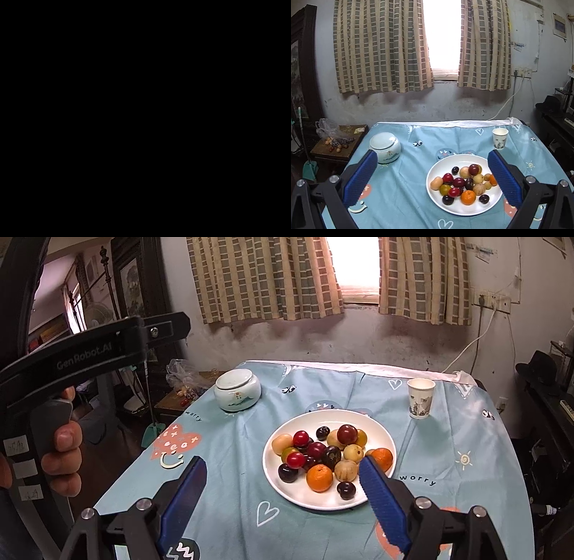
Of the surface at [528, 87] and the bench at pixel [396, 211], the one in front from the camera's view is the bench at pixel [396, 211].
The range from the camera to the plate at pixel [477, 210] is 31 cm.
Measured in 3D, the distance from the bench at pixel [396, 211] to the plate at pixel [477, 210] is 24 cm.
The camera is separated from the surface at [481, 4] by 70 cm.
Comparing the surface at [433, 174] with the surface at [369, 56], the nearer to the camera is the surface at [433, 174].
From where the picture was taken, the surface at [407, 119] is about 129 cm away.
